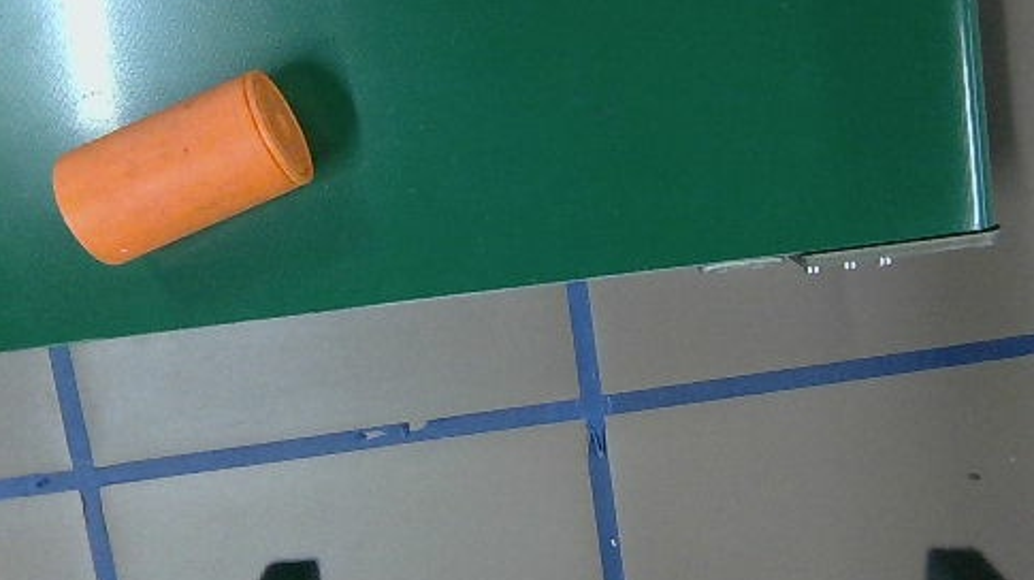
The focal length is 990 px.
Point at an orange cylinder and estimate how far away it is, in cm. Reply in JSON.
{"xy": [220, 154], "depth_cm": 36.1}
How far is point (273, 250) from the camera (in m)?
0.39
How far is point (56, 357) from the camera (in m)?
0.47
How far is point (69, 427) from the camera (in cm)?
47.2
